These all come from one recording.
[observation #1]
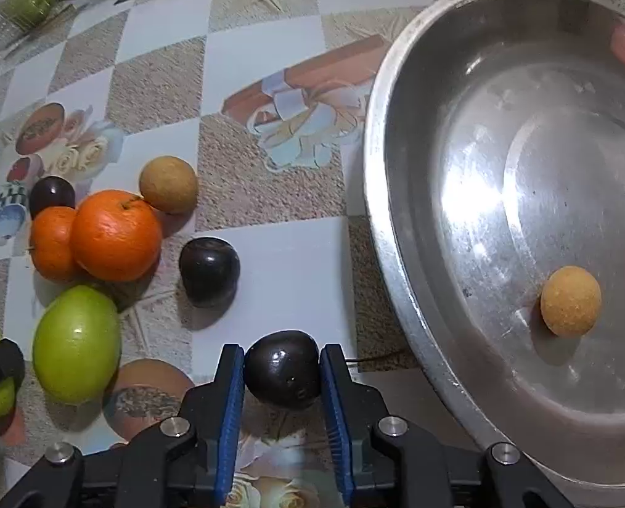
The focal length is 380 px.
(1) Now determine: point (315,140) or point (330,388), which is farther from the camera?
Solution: point (315,140)
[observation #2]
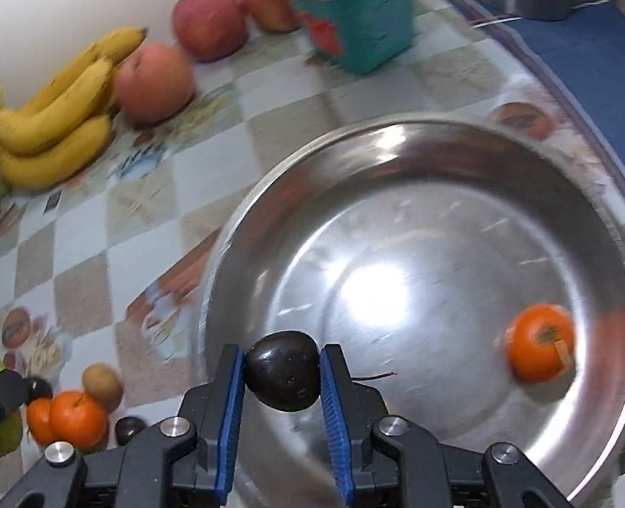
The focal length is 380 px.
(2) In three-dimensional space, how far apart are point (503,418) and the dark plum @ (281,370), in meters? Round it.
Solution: 0.13 metres
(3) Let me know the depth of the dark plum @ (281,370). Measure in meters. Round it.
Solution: 0.11 metres
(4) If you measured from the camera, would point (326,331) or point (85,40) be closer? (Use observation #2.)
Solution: point (326,331)
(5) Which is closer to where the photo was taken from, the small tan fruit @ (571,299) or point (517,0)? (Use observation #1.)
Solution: the small tan fruit @ (571,299)
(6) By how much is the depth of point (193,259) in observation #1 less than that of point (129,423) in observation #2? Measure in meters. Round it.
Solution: 0.05 metres
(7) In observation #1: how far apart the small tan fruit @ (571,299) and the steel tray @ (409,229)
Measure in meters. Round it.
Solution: 0.06 metres
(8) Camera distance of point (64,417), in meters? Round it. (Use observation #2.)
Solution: 0.18 metres
